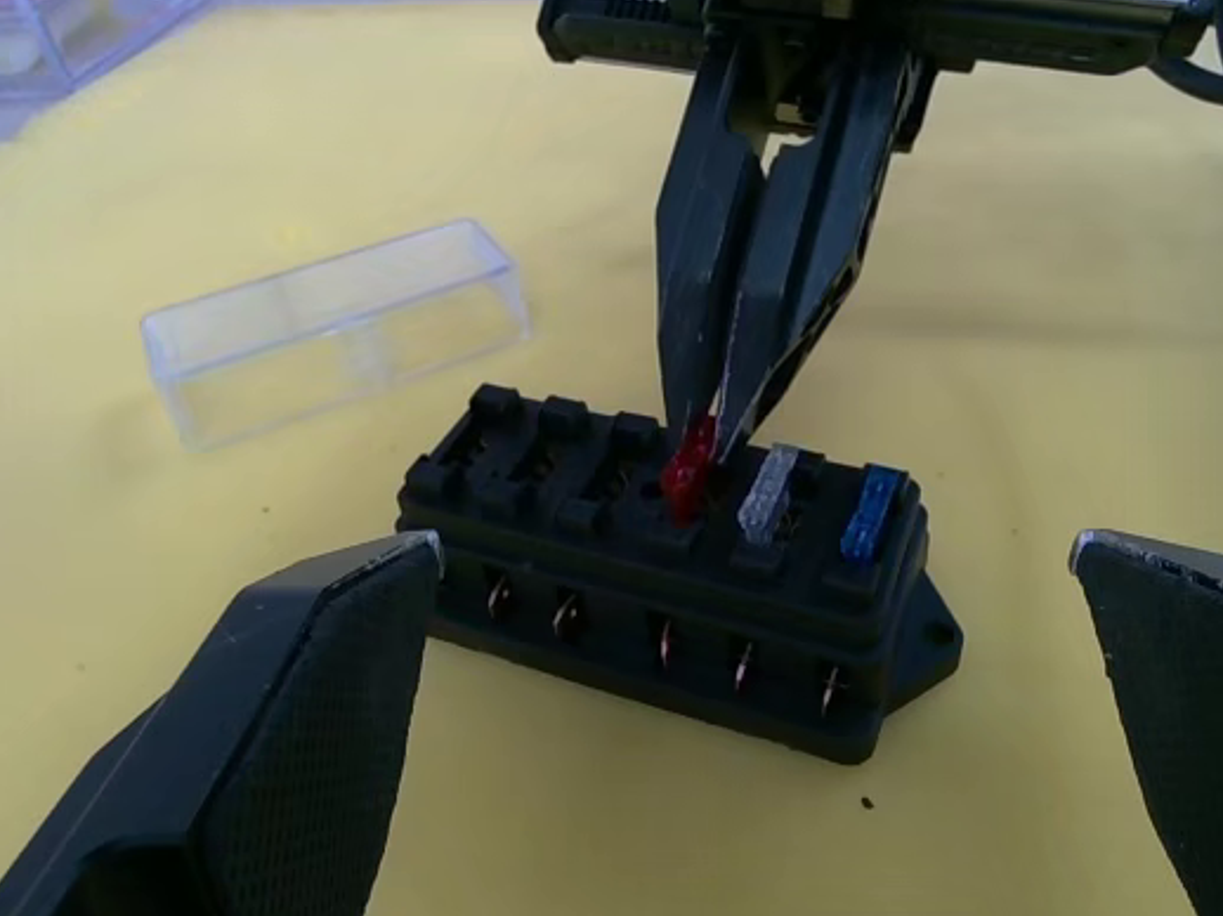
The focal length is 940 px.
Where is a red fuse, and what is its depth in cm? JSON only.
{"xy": [683, 480], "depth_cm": 15.5}
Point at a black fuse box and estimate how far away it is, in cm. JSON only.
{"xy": [782, 643], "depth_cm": 14.7}
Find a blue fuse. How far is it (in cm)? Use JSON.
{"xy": [884, 480], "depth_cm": 15.3}
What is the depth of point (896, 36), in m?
0.156
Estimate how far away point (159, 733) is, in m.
0.061
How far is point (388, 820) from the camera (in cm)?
8.5
